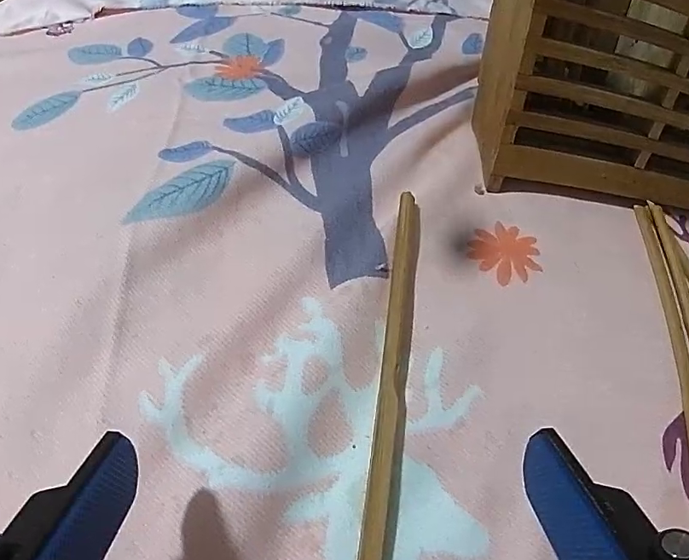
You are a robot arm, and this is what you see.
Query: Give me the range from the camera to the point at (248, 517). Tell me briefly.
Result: Around 13.3 cm.
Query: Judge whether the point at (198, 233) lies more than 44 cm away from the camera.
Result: no
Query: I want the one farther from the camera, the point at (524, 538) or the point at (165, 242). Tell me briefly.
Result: Probably the point at (165, 242).
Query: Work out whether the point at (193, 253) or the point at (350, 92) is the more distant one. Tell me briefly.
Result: The point at (350, 92).
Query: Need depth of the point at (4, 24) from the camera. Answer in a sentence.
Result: It's 33.0 cm away.
